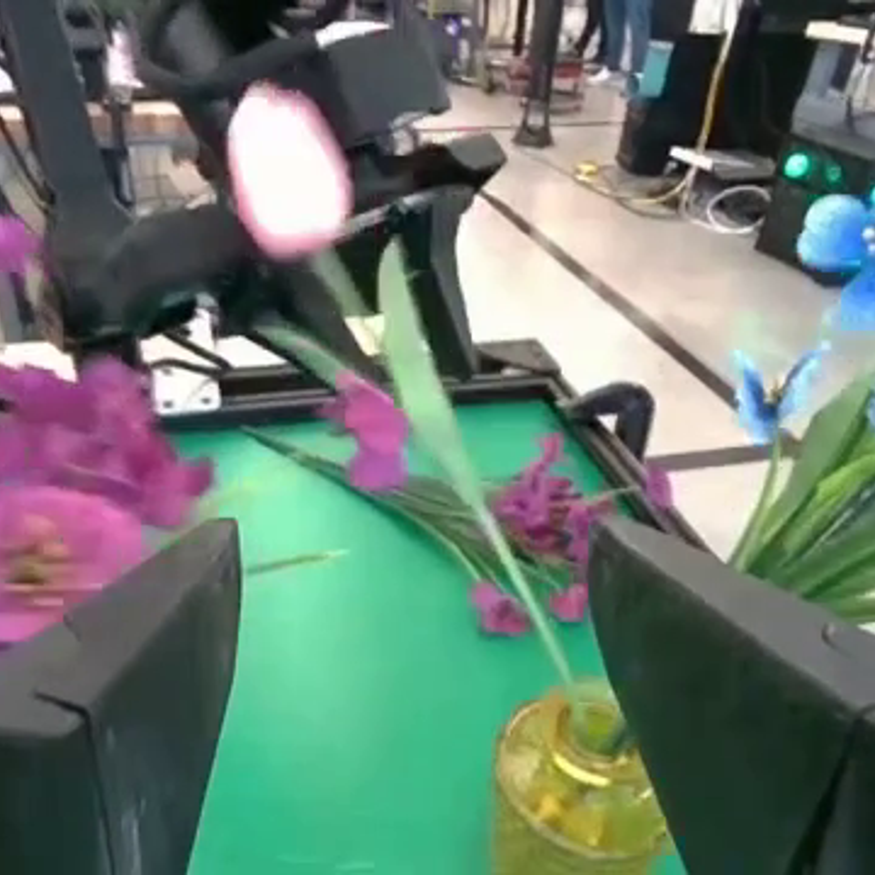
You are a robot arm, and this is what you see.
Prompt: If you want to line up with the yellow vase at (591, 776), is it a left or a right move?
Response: Right, I think.

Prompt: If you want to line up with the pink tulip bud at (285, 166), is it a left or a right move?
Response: Left, I think.

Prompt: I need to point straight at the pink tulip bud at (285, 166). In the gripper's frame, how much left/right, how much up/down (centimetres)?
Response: It's 2.5 centimetres left and 4.7 centimetres up.

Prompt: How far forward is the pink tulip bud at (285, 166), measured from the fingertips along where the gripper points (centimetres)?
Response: 15.2 centimetres forward.

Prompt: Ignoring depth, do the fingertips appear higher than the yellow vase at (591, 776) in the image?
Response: Yep.

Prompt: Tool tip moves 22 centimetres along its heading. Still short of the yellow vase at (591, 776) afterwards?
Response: Nope

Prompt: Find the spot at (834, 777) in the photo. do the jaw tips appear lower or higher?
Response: In the photo, the jaw tips appear higher than the spot at (834, 777).

